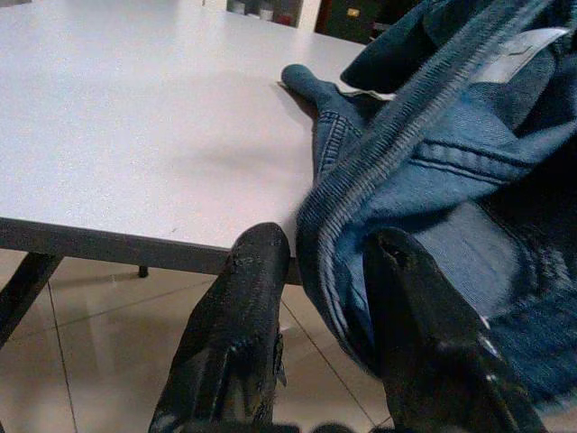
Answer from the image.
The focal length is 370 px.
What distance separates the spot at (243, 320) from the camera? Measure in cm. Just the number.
6.1
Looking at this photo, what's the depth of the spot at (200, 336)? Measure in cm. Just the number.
6.0
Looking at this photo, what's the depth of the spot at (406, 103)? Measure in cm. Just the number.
11.0
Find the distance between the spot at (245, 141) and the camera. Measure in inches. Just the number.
9.2
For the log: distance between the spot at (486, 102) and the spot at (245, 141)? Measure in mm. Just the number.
139
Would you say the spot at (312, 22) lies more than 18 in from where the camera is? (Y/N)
Y
